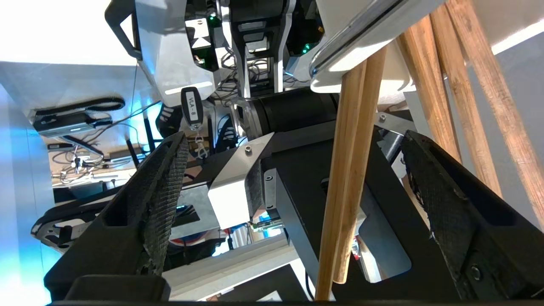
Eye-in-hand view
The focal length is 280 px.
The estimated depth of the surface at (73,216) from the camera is 13.5 inches.
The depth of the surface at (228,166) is 14.7 inches.
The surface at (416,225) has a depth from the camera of 13.0 inches.
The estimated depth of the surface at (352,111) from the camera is 3.7 inches.
